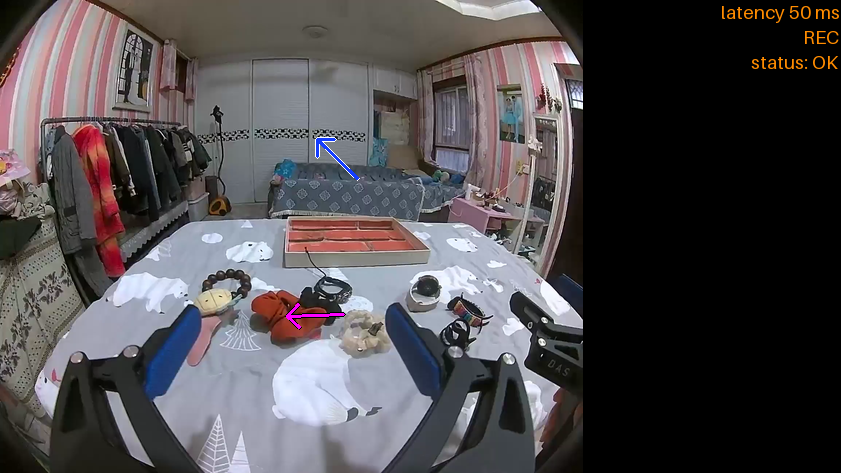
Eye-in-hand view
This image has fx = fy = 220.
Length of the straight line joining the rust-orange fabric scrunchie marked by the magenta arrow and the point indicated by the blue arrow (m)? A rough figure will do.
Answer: about 3.6 m
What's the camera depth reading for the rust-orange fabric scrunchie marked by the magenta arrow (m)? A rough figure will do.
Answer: about 0.3 m
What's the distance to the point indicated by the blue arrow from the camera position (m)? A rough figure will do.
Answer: about 3.4 m
